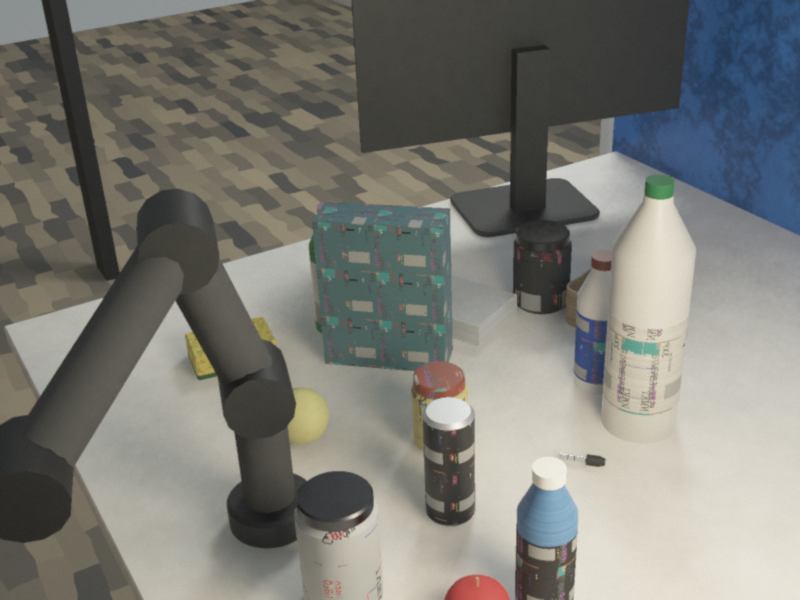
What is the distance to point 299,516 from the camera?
37.51 inches

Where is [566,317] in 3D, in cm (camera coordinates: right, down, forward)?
(23.0, 2.4, 144.7)

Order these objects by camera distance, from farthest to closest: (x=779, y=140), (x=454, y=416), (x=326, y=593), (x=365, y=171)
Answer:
(x=365, y=171)
(x=779, y=140)
(x=454, y=416)
(x=326, y=593)

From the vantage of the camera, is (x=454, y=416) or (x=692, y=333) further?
(x=692, y=333)

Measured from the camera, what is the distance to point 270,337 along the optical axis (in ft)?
4.537

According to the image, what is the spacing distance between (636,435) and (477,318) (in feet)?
0.962

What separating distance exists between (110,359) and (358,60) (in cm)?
83.4

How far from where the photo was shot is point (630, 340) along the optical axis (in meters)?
1.152

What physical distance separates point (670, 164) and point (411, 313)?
2.499ft

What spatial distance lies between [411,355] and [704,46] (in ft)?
2.541

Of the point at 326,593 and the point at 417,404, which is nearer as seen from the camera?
the point at 326,593

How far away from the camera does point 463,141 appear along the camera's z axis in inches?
148.15

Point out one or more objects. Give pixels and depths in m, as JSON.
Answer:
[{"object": "monitor", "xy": [512, 84], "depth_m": 1.650}, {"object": "bottle", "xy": [592, 325], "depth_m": 1.254}]

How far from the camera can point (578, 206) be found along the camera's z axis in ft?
5.752

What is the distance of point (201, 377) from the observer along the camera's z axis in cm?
136.1

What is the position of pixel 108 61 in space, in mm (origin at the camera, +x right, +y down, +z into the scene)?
(-1337, -1094, 4805)

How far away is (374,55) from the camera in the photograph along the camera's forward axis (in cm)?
157.5

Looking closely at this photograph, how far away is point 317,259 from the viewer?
1.306 metres
